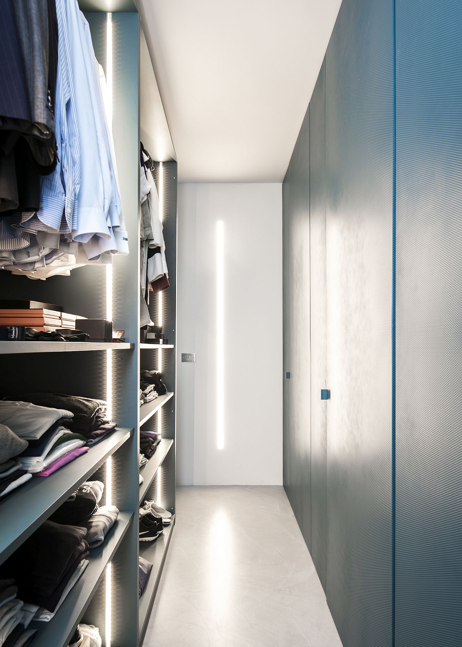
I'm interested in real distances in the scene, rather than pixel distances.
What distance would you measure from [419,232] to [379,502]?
78 cm

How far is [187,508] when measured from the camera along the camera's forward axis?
351 cm

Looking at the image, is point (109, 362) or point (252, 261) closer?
point (109, 362)

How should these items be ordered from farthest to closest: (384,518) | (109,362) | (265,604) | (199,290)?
(199,290)
(265,604)
(109,362)
(384,518)

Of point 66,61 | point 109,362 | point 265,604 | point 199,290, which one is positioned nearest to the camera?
point 66,61

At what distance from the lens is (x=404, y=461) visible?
1.21m

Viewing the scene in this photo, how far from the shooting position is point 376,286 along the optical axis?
1440 millimetres

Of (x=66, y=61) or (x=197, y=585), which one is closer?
(x=66, y=61)

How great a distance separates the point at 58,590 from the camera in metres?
1.21

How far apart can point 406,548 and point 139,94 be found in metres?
1.71

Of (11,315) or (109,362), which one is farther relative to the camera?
(109,362)

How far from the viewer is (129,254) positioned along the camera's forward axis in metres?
1.82

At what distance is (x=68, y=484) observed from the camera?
1103mm

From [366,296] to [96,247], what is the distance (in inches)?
33.0

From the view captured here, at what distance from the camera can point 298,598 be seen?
2248 millimetres

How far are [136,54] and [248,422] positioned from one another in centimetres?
302

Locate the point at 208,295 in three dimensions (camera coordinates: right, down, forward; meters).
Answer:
(-0.19, -0.24, 4.18)

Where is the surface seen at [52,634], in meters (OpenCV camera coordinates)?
(-0.40, 0.70, 1.10)

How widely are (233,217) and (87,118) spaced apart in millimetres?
3012

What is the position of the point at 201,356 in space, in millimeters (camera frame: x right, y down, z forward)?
(-253, 286, 4161)

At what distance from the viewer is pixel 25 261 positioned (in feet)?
4.22

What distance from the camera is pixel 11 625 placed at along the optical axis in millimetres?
1046

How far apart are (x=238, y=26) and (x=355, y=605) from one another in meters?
2.37
